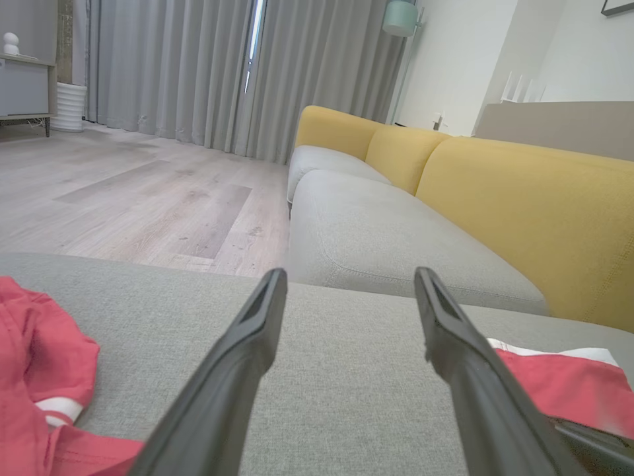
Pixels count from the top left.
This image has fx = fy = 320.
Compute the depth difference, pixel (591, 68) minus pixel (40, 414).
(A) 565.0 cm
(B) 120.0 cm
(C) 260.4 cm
B
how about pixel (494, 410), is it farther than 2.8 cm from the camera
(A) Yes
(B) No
A
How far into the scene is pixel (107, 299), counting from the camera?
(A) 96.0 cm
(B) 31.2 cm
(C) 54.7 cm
B
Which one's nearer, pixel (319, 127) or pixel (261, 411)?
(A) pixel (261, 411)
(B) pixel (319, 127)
A
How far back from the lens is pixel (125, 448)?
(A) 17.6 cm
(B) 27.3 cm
A
